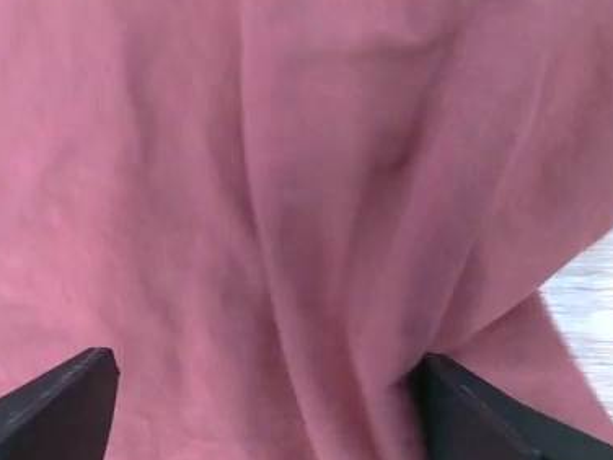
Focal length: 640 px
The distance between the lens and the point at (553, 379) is 16.6 cm.
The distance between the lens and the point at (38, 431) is 9.8 cm.
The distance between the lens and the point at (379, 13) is 15.9 cm.
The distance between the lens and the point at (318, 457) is 16.3 cm.
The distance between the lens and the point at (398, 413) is 15.1 cm.
